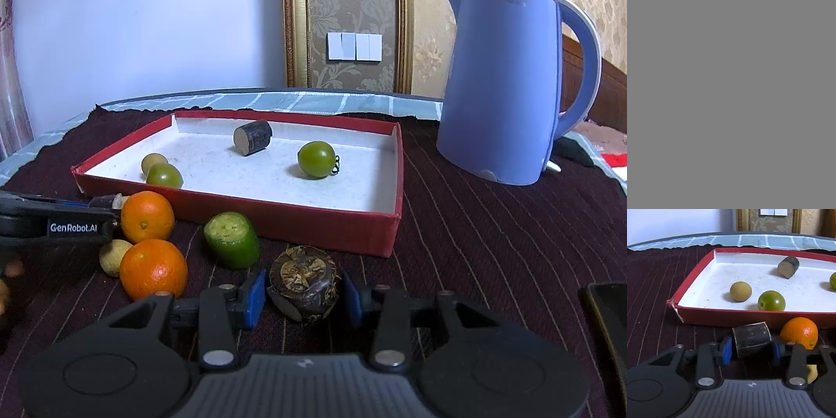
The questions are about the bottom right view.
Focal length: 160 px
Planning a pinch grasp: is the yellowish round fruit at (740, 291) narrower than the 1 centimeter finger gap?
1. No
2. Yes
1
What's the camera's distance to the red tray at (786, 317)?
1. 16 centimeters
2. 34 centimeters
1
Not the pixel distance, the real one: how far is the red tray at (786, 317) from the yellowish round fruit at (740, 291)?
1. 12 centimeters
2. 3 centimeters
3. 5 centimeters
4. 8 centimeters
4
